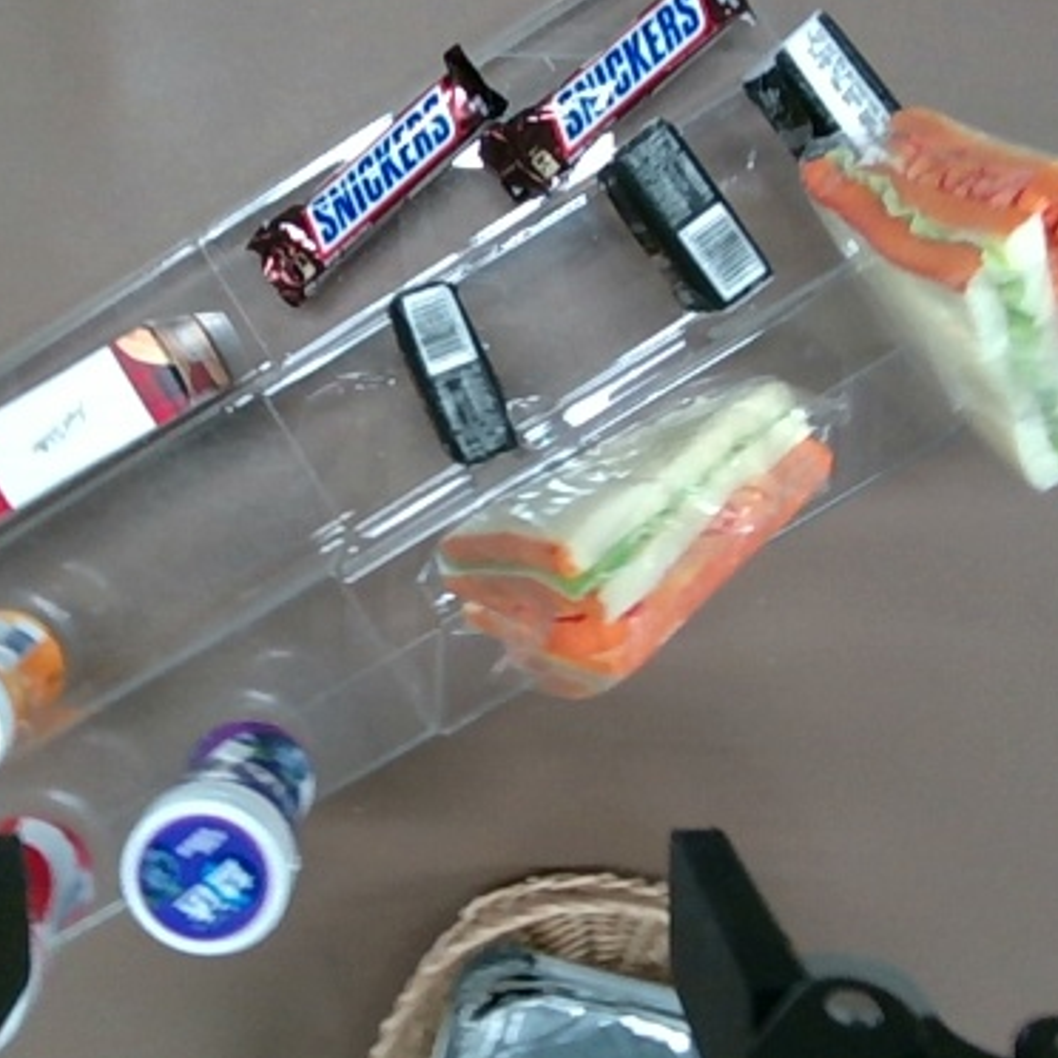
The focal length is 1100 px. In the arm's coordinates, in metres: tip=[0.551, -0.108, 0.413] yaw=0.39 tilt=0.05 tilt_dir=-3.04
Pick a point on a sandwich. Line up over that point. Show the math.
Sandwich: pixel (581, 570)
Spot straight below the gripper: (454, 477)
Gap right in the picture: about 0.044 m
Gap up in the picture: about 0.005 m (measured in the arm's xy plane; from this camera angle, the point appears below the landing spot)
Picture right, in the arm's axes = (cos(yaw), sin(yaw)) = (cos(0.39), sin(0.39)) = (0.925, 0.380)
Picture up, in the arm's axes = (-sin(yaw), cos(yaw)) = (-0.380, 0.925)
Move = gap right * picture right + gap up * picture up = 0.044 * (0.925, 0.380) + 0.005 * (-0.380, 0.925) = (0.039, 0.021) m
Target = tip + move = (0.551, -0.108) + (0.039, 0.021) = (0.590, -0.087) m
Length of the move = sqrt(0.039^2 + 0.021^2) = 0.044 m
Lined up to begin with (within 0.02 m)? 0.044 >= 0.02, so no
